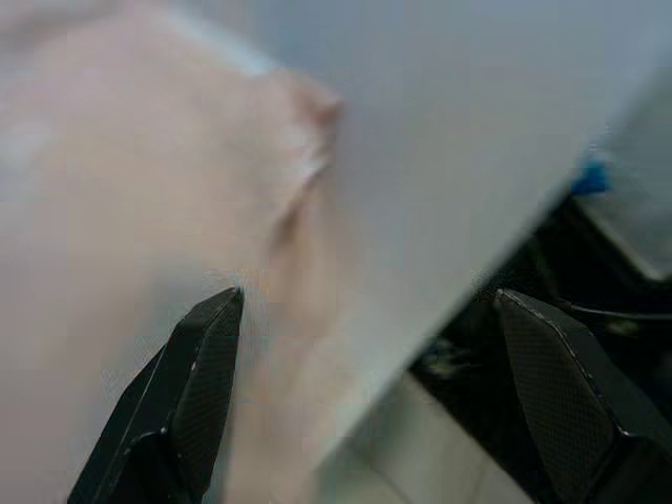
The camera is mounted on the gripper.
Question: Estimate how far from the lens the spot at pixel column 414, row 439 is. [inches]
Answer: 34.4

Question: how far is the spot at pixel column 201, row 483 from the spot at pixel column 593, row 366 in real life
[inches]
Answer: 2.9

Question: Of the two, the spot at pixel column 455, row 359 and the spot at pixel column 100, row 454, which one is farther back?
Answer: spot at pixel column 455, row 359

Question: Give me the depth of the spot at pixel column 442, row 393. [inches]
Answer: 35.9

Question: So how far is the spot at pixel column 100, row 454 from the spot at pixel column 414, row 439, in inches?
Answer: 35.7

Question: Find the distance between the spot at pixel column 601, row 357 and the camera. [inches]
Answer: 3.2

